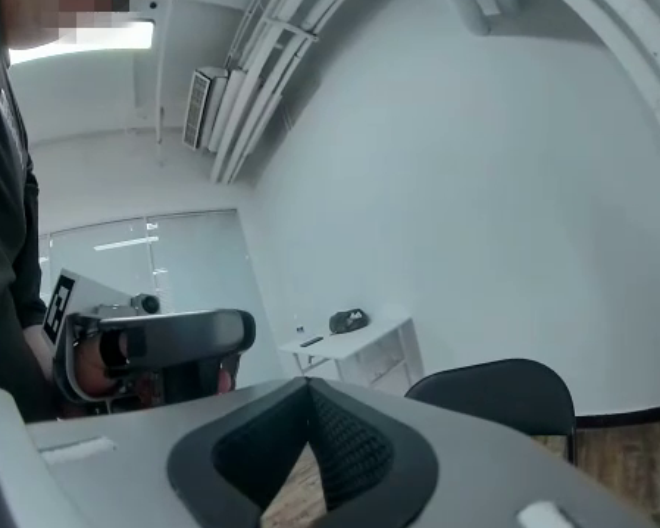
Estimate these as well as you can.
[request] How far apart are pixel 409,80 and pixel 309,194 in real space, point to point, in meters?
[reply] 1.22 metres
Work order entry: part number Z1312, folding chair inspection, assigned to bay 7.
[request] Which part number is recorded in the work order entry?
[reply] The part number recorded in the work order entry is Z1312.
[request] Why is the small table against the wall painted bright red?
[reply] The small table is not red; it is white.
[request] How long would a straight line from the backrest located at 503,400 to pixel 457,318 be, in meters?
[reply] 0.83 metres
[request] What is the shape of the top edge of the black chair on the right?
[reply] The top edge of the chair is gently curved with rounded corners.
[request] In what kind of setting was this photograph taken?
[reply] The photograph was taken indoors, in a room with plain pale walls and exposed pipes overhead.
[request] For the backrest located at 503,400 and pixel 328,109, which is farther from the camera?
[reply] pixel 328,109
